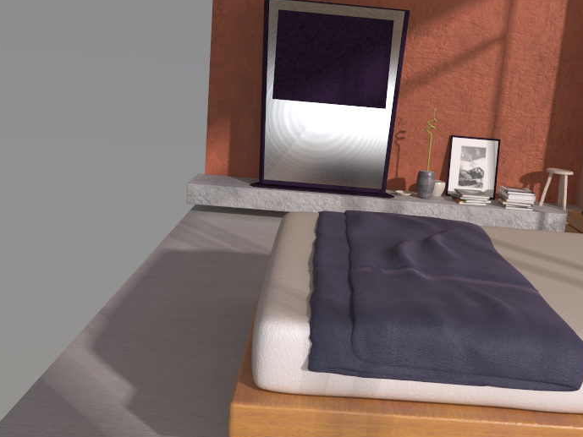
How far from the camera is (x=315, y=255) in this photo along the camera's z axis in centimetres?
309

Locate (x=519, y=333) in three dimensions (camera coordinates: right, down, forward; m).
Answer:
(0.72, 0.37, 2.34)

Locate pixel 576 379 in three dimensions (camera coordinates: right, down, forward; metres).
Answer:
(0.90, 0.51, 2.30)

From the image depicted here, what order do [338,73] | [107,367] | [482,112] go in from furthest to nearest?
[482,112], [338,73], [107,367]

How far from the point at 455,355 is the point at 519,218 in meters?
4.35

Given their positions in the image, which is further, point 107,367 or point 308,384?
point 107,367

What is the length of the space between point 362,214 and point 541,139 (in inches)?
141

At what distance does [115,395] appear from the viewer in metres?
3.04

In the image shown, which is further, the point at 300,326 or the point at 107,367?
the point at 107,367

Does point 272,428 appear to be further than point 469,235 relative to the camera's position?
No

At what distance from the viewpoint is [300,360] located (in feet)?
7.78

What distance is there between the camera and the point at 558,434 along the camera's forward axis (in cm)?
233

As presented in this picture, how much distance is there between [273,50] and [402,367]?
14.6ft

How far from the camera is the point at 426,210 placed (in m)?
6.40

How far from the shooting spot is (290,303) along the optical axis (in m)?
2.53

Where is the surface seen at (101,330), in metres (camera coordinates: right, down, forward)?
(-0.92, 0.55, 3.71)

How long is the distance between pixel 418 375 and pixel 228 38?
497 centimetres

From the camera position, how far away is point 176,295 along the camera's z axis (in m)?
4.33

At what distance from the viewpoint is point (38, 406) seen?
290cm

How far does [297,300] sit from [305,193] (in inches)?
153

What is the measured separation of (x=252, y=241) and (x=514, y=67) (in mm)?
2939

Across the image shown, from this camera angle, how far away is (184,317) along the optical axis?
157 inches

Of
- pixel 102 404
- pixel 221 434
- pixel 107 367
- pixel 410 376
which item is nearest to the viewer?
pixel 410 376
